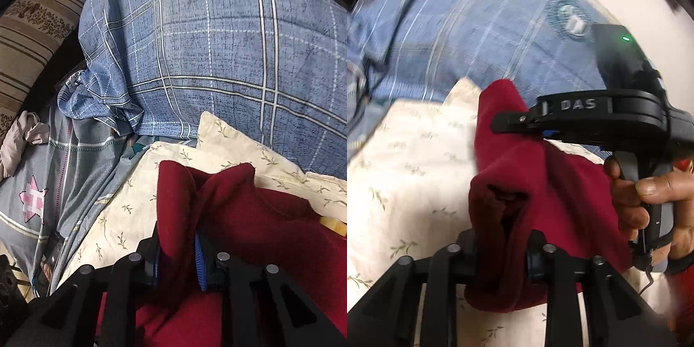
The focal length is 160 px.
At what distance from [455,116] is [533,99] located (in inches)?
6.33

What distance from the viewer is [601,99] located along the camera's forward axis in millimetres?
76

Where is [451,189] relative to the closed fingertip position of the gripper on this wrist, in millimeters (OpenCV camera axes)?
(-56, -20, 29)

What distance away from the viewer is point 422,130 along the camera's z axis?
190 mm

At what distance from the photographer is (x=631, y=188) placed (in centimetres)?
10.7

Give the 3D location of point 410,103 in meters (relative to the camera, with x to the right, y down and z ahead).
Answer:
(-0.190, -0.126, 0.221)

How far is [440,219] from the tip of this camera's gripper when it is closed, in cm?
5.7

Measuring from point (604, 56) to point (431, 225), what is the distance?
0.669ft

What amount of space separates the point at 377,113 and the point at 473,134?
15.9 cm

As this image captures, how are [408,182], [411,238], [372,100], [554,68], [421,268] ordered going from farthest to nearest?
[554,68], [372,100], [408,182], [411,238], [421,268]

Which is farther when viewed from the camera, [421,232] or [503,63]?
[503,63]

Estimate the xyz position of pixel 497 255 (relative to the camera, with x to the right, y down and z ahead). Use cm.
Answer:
(-1.2, 4.4, 8.0)

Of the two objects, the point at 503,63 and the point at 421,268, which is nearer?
the point at 421,268

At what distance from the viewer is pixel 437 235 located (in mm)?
123

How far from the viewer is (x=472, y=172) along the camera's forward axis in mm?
189

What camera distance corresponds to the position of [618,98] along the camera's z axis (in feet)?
0.23

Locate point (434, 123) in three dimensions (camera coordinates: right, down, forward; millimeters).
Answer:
(-126, -75, 213)

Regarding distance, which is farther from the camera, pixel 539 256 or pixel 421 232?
pixel 421 232

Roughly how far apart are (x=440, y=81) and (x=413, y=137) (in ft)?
0.45

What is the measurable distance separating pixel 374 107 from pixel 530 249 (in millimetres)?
281

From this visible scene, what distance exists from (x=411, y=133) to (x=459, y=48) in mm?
179

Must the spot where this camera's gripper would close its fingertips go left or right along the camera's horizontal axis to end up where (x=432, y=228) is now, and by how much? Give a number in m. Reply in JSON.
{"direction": "left", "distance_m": 0.061}

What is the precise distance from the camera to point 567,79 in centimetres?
31.4

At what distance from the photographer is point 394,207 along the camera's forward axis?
11.1cm

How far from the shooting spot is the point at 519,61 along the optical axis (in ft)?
0.87

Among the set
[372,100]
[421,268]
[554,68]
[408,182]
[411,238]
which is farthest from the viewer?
[554,68]

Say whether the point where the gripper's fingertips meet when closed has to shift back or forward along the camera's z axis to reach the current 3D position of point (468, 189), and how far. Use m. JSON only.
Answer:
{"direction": "forward", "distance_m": 0.042}
